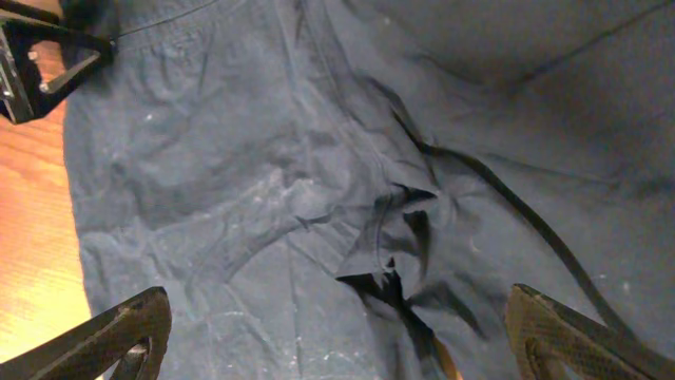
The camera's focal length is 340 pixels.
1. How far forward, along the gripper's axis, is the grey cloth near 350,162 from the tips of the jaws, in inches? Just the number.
6.8
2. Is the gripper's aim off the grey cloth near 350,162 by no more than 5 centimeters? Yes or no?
Yes.
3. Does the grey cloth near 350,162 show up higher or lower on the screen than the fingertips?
Higher.
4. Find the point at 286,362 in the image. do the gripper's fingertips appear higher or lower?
Higher.
